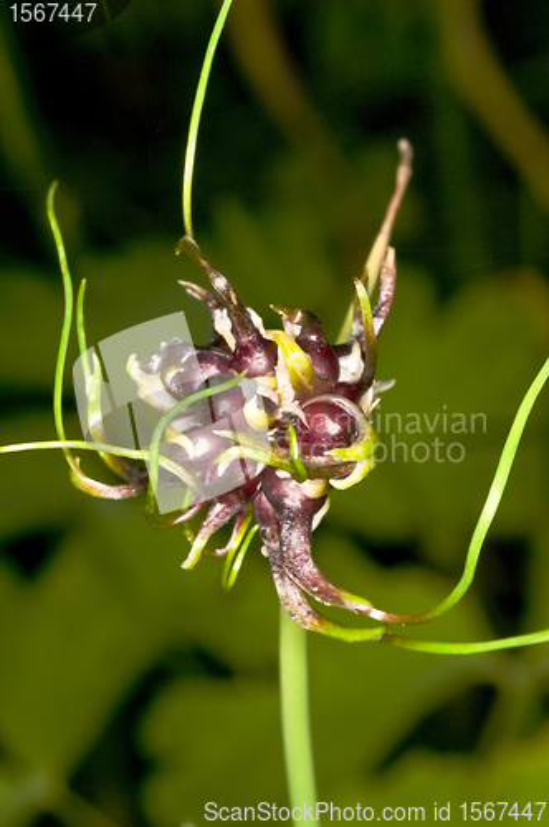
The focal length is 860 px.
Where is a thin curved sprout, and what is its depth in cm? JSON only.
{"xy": [63, 329], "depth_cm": 8.2}
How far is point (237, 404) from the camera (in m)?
0.077
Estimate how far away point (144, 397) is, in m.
0.080
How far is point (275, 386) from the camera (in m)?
0.077
